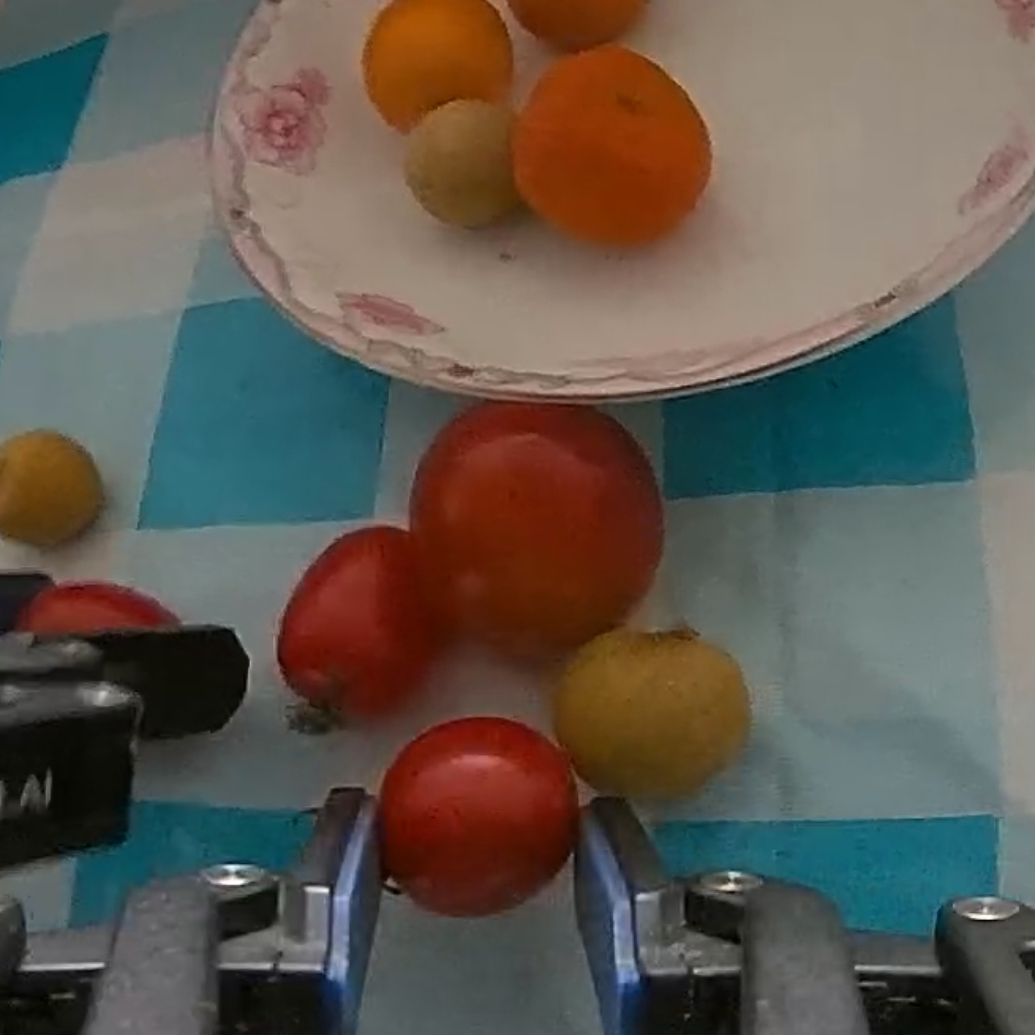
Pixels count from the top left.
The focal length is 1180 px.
In a horizontally flipped print of this photo, which half, right or left, should you tell a friend to check for the medium tomato at (357, 621)?
right

To centre the medium tomato at (357, 621), which direction would be productive to pan, right or left?
left

If the centre marker had to be moved to sit on the flowered plate at (860, 87), should the marker go left or right?
right

Which way, left or right, would the brown fruit at (650, 710) travel in the picture if someone kicked it straight away from the small round tomato at (479, 819)?
right

